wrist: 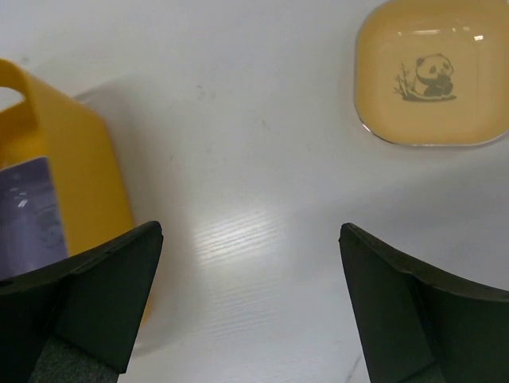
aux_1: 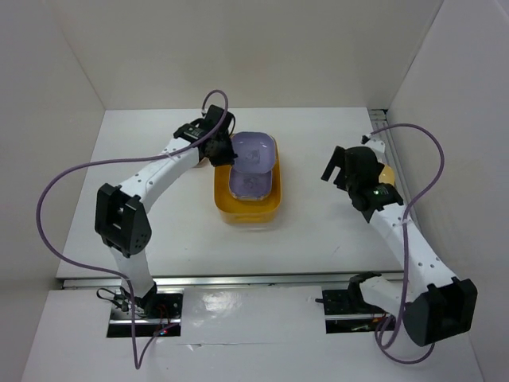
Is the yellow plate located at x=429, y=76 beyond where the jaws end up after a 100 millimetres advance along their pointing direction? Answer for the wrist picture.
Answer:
yes
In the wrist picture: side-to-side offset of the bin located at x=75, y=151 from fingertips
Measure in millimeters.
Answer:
My estimate is 173 millimetres to the left.
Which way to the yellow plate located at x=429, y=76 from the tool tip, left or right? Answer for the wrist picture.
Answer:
Going by the photo, right.
